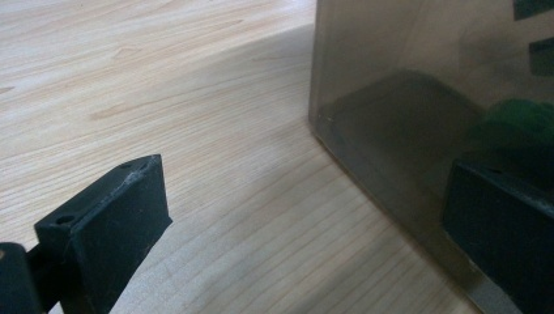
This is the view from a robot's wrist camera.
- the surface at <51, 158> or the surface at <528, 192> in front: the surface at <528, 192>
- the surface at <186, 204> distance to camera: 14 cm
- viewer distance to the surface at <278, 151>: 17 cm
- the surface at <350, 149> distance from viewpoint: 17 cm
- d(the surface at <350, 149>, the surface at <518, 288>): 11 cm
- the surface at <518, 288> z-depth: 7 cm
